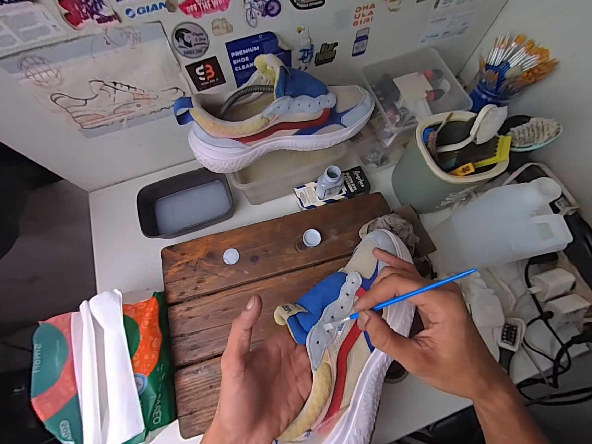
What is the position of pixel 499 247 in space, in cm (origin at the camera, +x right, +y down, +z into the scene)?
(27.8, 3.4, 35.1)

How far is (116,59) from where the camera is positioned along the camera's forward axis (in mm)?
341

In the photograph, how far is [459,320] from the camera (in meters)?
0.203

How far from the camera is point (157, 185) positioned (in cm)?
49.0

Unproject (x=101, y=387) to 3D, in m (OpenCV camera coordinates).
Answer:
(-0.251, 0.213, 0.332)

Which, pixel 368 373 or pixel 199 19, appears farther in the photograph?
pixel 199 19

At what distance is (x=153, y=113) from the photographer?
435 mm

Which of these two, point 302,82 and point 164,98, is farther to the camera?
point 164,98

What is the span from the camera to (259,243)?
45.3 centimetres

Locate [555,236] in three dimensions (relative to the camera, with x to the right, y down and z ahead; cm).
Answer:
(28.4, 1.6, 28.1)

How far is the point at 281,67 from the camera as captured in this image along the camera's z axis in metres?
0.316

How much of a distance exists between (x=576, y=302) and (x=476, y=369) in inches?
13.77

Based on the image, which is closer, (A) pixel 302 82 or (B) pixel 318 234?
(A) pixel 302 82

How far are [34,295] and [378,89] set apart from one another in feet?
4.287

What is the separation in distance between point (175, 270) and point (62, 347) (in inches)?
6.63

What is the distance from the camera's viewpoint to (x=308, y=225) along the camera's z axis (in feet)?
1.510

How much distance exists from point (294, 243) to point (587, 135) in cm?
54.3

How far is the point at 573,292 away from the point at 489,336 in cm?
15.0

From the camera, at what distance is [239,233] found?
463 mm

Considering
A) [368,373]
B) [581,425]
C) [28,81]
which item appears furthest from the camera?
[581,425]

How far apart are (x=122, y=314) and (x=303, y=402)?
0.267 meters

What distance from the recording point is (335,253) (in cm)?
44.3

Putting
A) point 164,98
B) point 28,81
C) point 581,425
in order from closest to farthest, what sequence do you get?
point 28,81, point 164,98, point 581,425
